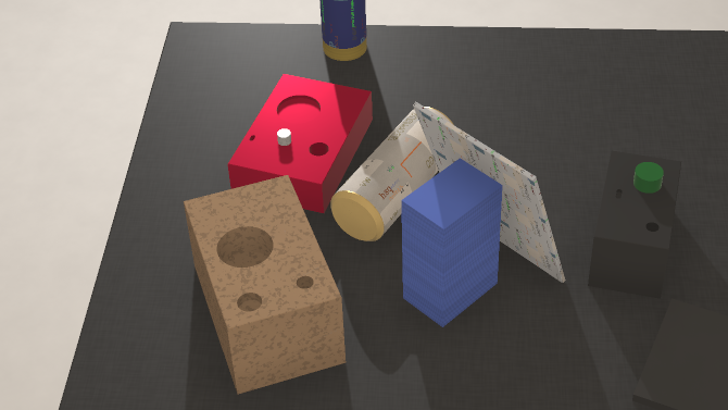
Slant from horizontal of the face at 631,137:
0 degrees
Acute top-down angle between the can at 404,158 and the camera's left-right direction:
57 degrees
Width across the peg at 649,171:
2.3cm
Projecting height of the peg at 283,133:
1.0cm
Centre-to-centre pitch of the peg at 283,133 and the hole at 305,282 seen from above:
20.7cm
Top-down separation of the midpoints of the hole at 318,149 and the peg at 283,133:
3.3cm
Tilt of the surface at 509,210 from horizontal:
72 degrees
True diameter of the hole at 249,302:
1.8cm
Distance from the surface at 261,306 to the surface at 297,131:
24.4cm
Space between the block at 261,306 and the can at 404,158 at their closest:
3.4cm
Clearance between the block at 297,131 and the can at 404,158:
1.5cm
